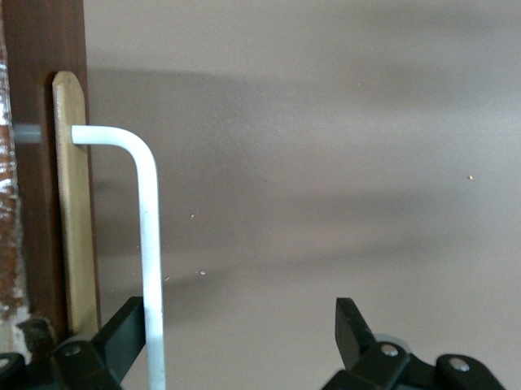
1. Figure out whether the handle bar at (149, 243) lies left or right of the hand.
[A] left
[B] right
A
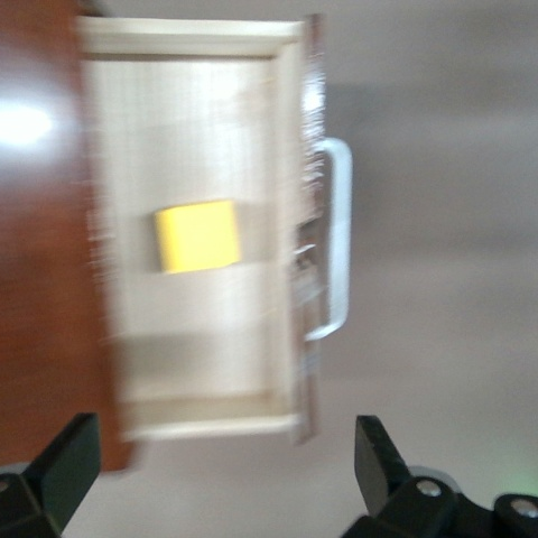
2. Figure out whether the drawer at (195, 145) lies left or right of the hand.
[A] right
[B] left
B
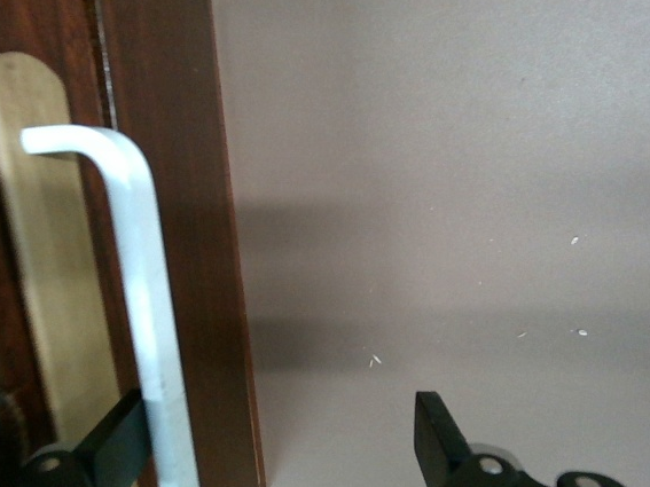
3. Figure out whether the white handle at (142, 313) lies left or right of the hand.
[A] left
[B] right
A
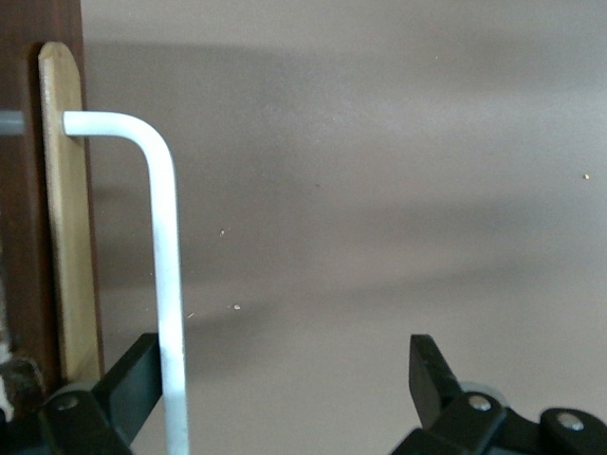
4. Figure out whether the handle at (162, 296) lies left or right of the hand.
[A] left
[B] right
A
